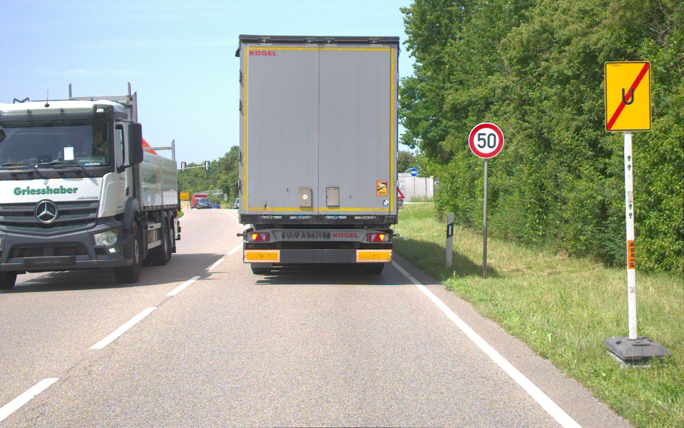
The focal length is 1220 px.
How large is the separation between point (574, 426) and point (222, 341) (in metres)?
5.23

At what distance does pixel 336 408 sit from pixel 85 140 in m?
14.6

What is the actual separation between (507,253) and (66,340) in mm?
15115

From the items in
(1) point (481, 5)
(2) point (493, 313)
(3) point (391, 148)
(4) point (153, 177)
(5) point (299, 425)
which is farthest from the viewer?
(1) point (481, 5)

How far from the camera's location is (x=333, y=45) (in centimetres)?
1888

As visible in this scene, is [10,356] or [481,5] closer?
[10,356]

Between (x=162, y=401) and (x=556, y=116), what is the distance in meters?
18.6

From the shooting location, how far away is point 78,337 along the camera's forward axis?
42.5ft

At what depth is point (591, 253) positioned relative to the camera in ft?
78.6

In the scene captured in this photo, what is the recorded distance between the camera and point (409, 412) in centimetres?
848

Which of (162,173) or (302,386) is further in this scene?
(162,173)

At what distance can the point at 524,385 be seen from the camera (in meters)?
9.59

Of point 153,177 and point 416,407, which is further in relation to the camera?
point 153,177

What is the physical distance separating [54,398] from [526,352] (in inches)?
185

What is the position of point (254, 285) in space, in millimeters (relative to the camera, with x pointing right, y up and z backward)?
(-1351, -1188, -19255)

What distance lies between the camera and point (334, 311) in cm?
1520

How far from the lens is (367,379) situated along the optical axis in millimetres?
9900

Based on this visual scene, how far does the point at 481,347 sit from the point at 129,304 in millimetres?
6325

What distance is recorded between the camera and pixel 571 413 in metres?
8.48

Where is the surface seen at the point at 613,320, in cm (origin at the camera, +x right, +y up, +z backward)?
(302, -121, -1348)

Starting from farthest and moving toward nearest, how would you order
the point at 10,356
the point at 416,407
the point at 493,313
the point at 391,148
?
1. the point at 391,148
2. the point at 493,313
3. the point at 10,356
4. the point at 416,407

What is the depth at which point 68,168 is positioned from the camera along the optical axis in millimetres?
20570

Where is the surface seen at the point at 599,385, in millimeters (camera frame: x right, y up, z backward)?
(2021, -1358, -9506)
